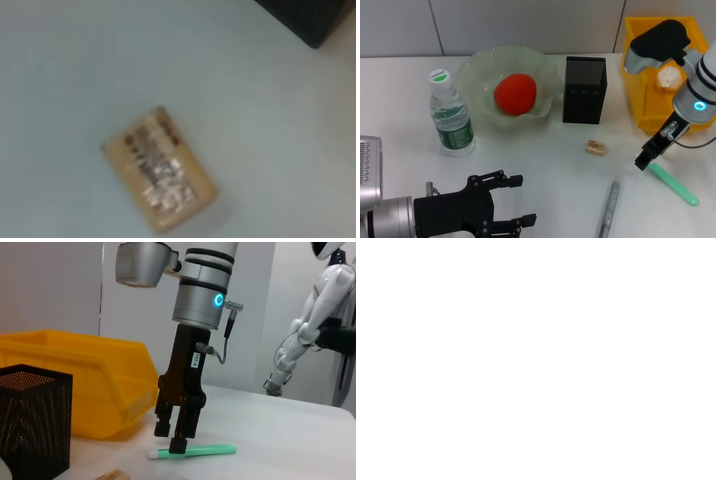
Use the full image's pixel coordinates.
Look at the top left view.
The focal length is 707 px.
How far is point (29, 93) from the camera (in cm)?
22.3
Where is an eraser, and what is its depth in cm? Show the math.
Pixel: (159, 169)
Edges: (130, 125), (189, 216)
Size in pixels = sqrt((189 - 130)^2 + (216 - 125)^2) = 108 px
True size ≈ 3.2 cm
Distance from the camera = focal length * true size / size in pixels = 707 * 3.2 / 108 = 20.9 cm
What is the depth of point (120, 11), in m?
0.227
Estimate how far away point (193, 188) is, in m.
0.204
